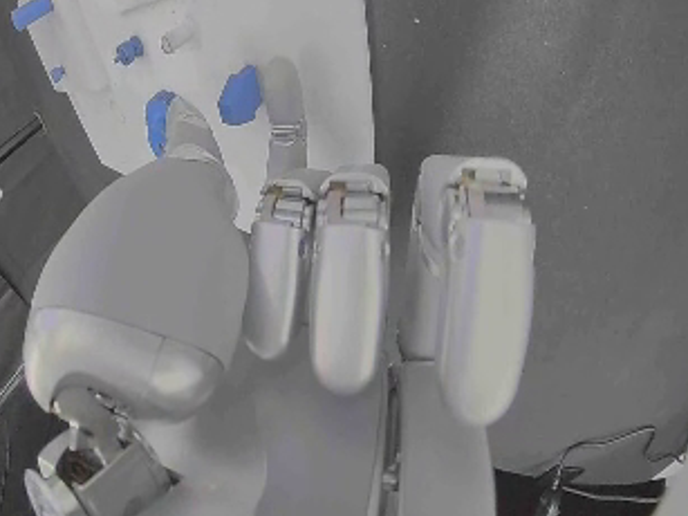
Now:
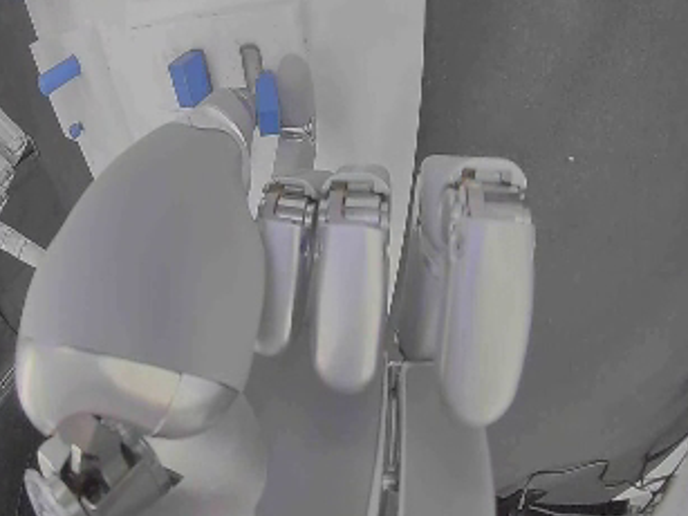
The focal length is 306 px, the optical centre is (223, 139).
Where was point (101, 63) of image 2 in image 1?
out of view
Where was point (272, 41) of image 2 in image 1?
out of view
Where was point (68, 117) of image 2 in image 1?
[50, 62]
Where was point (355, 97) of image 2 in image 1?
out of view
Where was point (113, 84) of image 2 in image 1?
[82, 12]
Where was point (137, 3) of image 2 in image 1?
out of view
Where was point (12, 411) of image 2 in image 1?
[27, 393]
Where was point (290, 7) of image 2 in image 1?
out of view
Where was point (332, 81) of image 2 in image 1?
out of view
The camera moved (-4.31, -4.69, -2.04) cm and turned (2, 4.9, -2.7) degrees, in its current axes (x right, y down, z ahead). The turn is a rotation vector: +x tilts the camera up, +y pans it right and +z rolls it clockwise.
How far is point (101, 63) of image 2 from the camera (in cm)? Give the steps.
Same point in image 1: out of view, so can't triangulate
Estimated depth ≈ 24.3 cm
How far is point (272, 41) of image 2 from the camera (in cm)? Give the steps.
Same point in image 1: out of view, so can't triangulate
Estimated depth ≈ 13.1 cm
